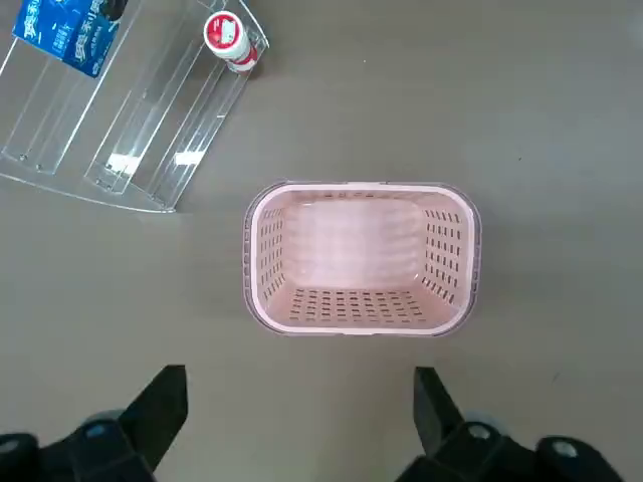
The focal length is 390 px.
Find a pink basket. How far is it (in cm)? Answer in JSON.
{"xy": [354, 258], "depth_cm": 66.7}
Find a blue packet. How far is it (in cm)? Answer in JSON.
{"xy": [74, 30], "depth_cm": 38.1}
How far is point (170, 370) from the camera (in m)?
0.136
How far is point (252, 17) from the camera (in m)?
0.551
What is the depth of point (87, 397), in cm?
71.3
